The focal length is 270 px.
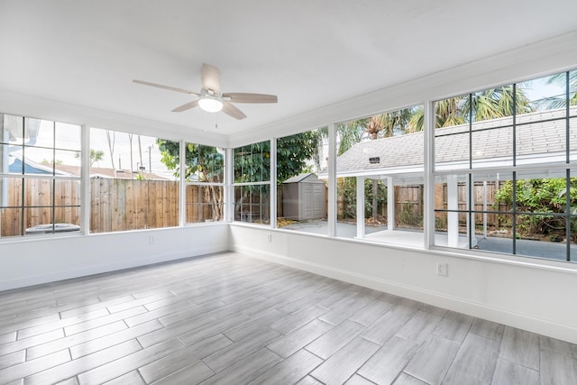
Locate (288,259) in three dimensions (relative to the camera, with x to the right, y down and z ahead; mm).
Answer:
(-8, 1113, 4426)

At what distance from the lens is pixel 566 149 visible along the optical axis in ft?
7.55

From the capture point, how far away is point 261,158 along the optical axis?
5.16 meters

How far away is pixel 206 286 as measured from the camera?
3.46 m

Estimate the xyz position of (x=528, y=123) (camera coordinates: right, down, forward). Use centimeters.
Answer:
(225, -65, 248)

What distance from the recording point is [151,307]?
280cm

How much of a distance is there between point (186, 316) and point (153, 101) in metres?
2.80

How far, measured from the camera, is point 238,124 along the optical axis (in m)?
4.82

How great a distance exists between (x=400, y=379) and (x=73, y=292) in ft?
12.0

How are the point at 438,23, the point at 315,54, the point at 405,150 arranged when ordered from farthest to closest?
the point at 405,150 > the point at 315,54 > the point at 438,23

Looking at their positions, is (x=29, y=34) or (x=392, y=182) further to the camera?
(x=392, y=182)

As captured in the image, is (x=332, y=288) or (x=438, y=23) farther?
(x=332, y=288)

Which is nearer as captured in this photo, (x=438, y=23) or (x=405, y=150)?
(x=438, y=23)

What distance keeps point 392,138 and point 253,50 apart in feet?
6.82

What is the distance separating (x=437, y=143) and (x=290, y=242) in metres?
2.58

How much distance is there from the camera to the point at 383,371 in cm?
181

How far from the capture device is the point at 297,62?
258 cm

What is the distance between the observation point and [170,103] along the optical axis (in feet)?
12.1

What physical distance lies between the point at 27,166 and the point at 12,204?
0.53m

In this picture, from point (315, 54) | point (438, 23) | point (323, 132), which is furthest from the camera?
point (323, 132)

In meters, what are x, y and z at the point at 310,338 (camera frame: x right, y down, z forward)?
(0.18, 1.22, 2.22)

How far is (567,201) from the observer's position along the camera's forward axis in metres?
2.30

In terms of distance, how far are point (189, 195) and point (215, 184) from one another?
1.97ft
